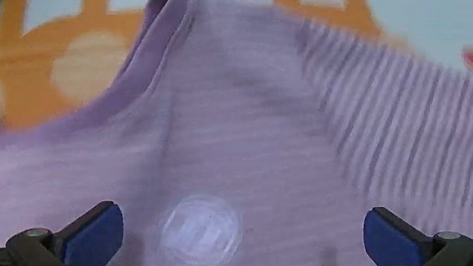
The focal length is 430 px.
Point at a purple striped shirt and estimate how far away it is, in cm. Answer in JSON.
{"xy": [256, 137], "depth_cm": 25.0}
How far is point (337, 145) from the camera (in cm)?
25.3
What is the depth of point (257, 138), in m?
0.250
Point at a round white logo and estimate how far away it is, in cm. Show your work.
Pixel: (201, 231)
Endpoints: (161, 234), (241, 234)
Size in pixels = 241 - 161 = 80 px
True size ≈ 4.3 cm
Distance from the camera = focal length · true size / size in pixels = 430 · 4.3 / 80 = 23.1 cm
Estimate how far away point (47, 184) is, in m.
0.217
